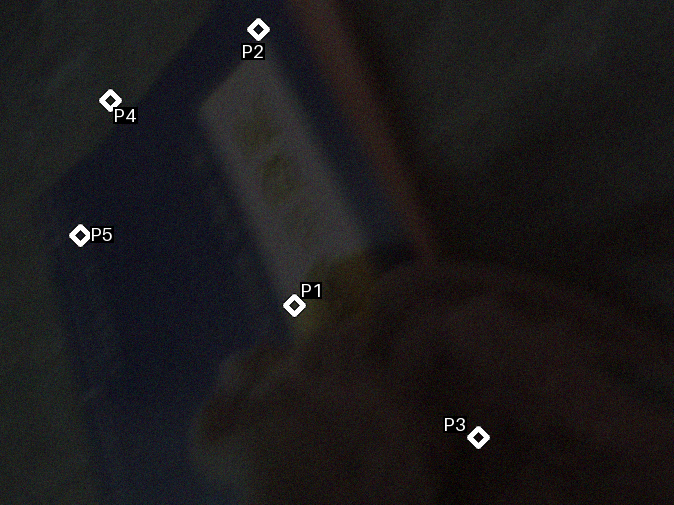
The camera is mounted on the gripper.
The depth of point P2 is 11.5 centimetres.
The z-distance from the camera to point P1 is 12.3 centimetres.
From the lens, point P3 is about 7.0 centimetres away.
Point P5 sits 17.8 centimetres from the camera.
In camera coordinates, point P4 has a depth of 18.5 centimetres.
